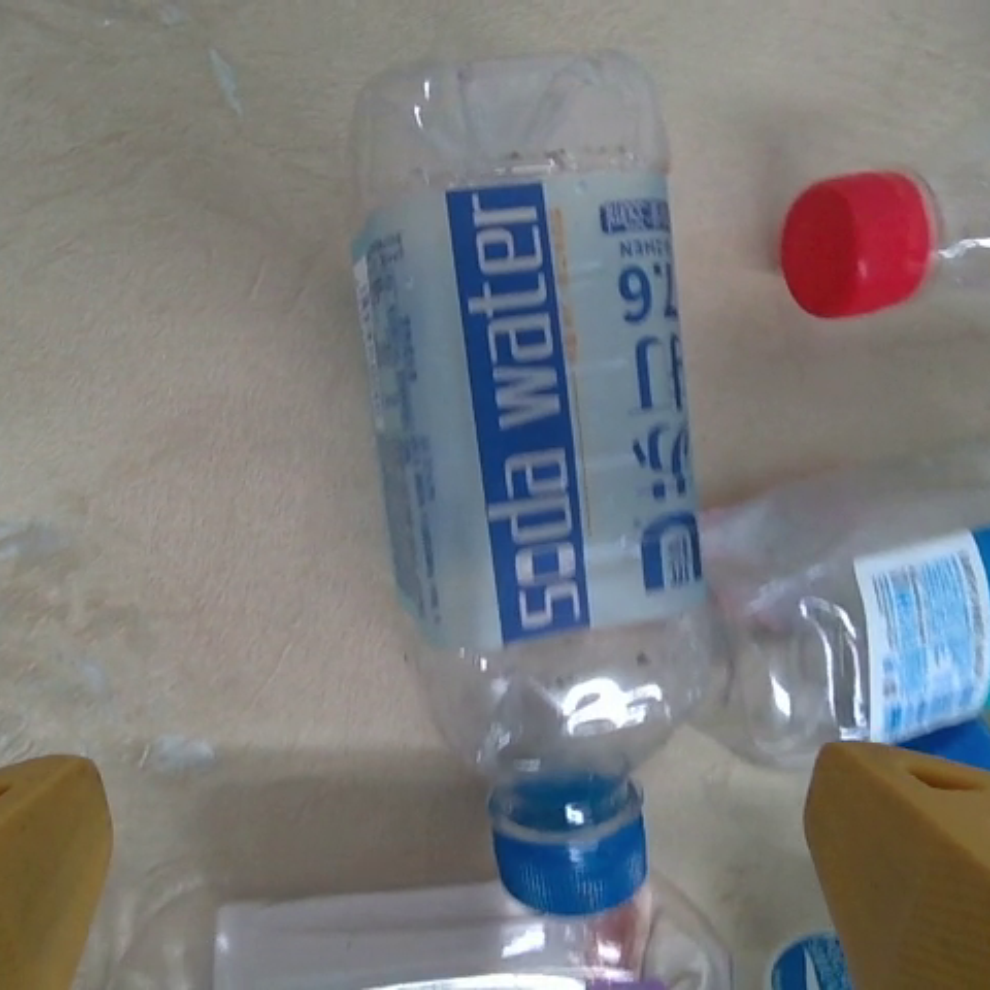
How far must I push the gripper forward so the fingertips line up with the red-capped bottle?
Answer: About 4.3 inches.
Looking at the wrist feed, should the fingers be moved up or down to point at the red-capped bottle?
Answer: It's up.
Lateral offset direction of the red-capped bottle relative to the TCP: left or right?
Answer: Right, no doubt.
